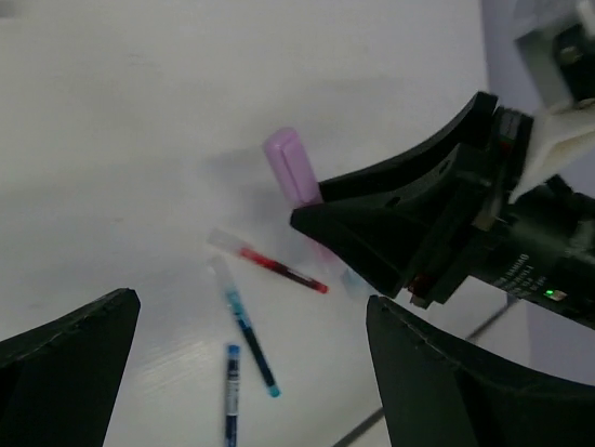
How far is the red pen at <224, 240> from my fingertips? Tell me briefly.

About 206 millimetres straight-line.

